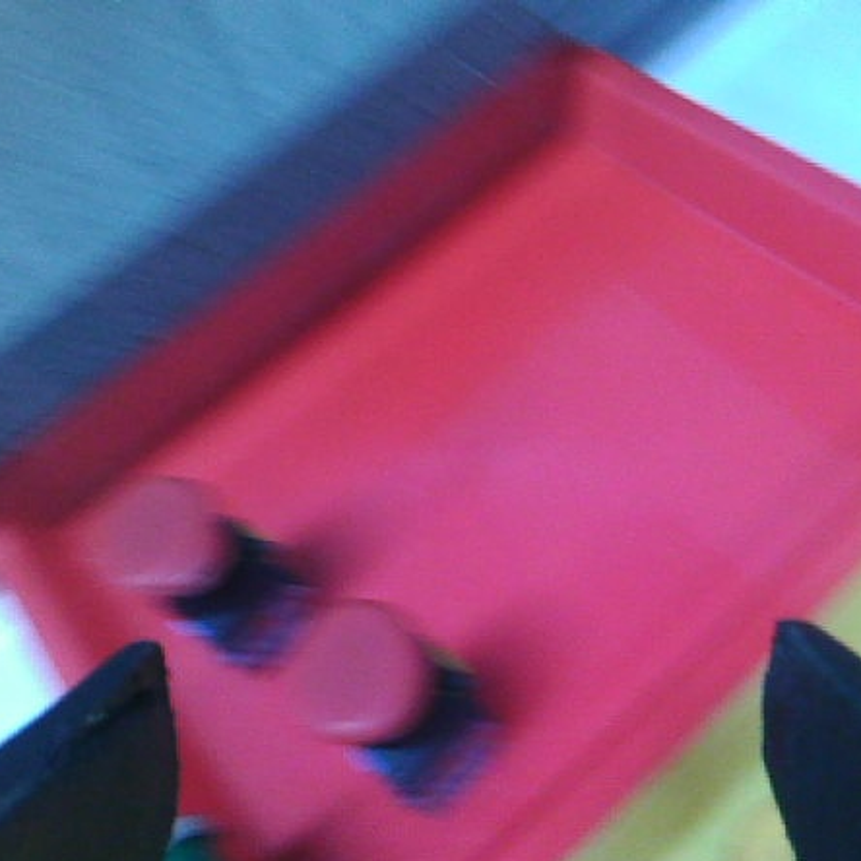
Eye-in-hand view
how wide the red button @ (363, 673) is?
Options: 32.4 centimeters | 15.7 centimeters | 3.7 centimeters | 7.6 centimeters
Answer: 3.7 centimeters
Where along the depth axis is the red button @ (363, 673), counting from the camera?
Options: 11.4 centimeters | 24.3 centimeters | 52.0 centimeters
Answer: 24.3 centimeters
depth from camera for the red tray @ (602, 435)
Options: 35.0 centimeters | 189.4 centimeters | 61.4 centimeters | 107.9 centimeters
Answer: 35.0 centimeters
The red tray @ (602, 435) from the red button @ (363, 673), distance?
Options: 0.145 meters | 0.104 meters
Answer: 0.145 meters
